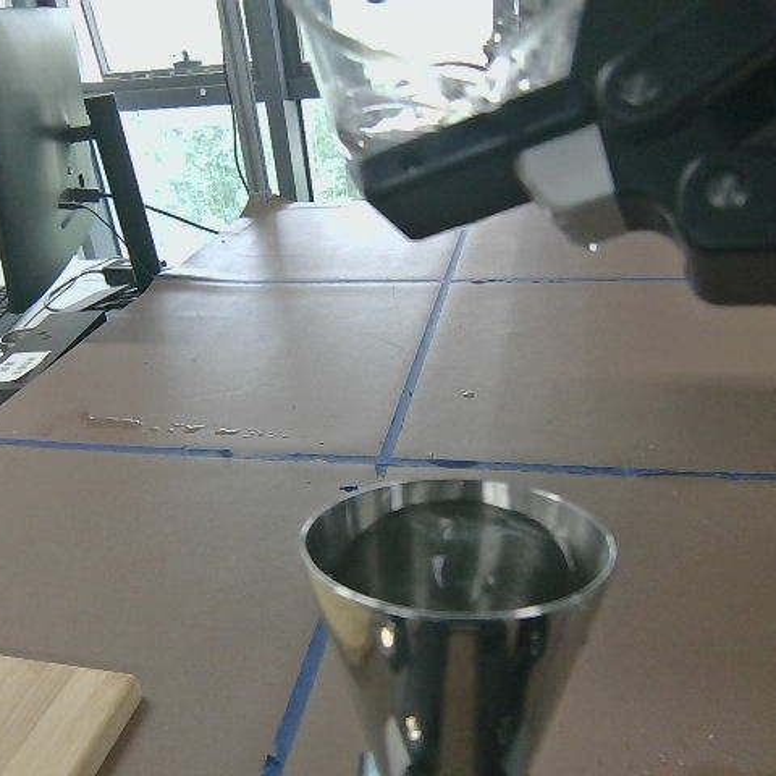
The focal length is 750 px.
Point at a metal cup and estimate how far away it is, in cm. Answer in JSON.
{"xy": [458, 589], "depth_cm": 15.7}
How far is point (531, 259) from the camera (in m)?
0.985
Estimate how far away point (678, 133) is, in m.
0.119
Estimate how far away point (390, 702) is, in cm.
12.6
